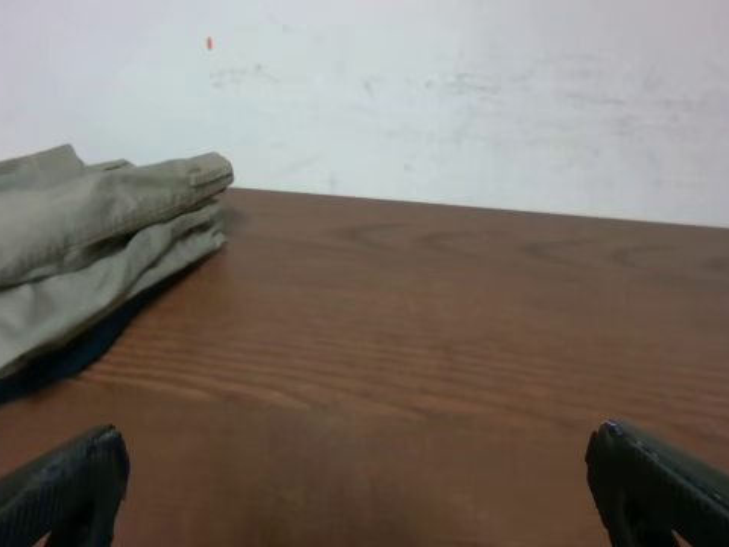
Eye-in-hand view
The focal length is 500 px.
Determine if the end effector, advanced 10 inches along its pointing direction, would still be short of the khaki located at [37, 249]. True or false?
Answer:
false
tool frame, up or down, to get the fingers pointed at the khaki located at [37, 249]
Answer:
down
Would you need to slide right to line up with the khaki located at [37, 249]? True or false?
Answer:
false
